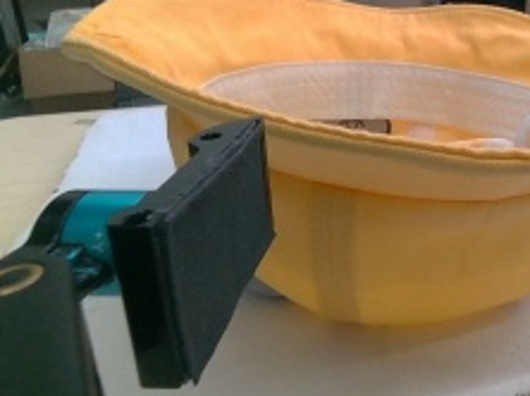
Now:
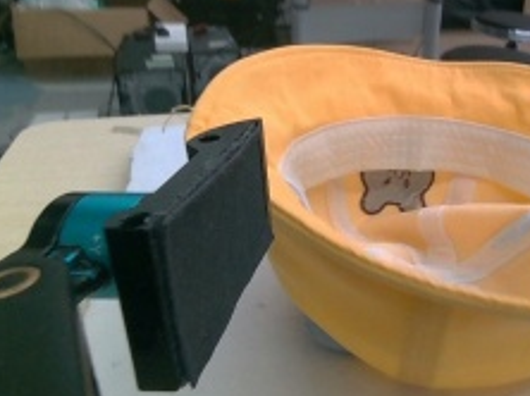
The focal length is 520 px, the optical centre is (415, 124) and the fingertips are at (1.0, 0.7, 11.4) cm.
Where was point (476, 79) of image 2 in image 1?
[430, 23]
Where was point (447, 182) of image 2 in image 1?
[405, 132]
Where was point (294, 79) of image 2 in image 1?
[223, 16]
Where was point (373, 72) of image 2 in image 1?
[317, 17]
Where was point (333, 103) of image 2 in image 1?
[270, 45]
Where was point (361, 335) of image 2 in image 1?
[281, 263]
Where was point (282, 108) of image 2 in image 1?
[205, 40]
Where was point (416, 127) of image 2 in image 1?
[365, 72]
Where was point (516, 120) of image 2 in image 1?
[473, 59]
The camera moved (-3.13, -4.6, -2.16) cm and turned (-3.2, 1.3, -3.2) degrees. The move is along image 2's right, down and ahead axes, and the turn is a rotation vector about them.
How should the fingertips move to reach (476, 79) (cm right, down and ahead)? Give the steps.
In image 1: (430, 23)
Lens distortion: small
Without the rotation = (430, 23) rotated by (3.2, -1.3, 3.2) degrees = (425, -7)
Disparity in y = -7 - 79 = -86 px
Pixels from centre = -7 - 124 = -131 px
Depth = (focal length × move down - pixels from centre × move ahead) / disparity = (520 × (-4.6) - (-131) × (-2.16)) / (-86) = (-2392 - 282.96) / (-86) = -2674.96 / (-86) = 31.1 cm
Right of the camera = (x - centre x) × depth / focal length = (476 - 415) × 31.1 / 520 = 3.6 cm
Down from the camera = (y - centre y) × depth / focal length = (79 - 124) × 31.1 / 520 = -2.7 cm
Offset = (right, down, depth) - fingertips = (3.6, -2.7, 31.1) - (1.0, 0.7, 11.4) = (2.6, -3.4, 19.7) cm
Would closing now pinch that exact spot? no
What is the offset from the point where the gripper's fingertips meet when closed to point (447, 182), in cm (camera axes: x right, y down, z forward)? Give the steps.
In image 1: (405, 132)
Lens distortion: small
Without the rotation = (405, 132) rotated by (3.2, -1.3, 3.2) degrees = (394, 102)
Disparity in y = 102 - 182 = -80 px
Pixels from centre = 102 - 124 = -22 px
Depth = (focal length × move down - pixels from centre × move ahead) / disparity = (520 × (-4.6) - (-22) × (-2.16)) / (-80) = (-2392 - 47.52) / (-80) = -2439.52 / (-80) = 30.5 cm
Right of the camera = (x - centre x) × depth / focal length = (447 - 415) × 30.5 / 520 = 1.9 cm
Down from the camera = (y - centre y) × depth / focal length = (182 - 124) × 30.5 / 520 = 3.4 cm
Offset = (right, down, depth) - fingertips = (1.9, 3.4, 30.5) - (1.0, 0.7, 11.4) = (0.9, 2.7, 19.1) cm
Would closing now pinch that exact spot? no
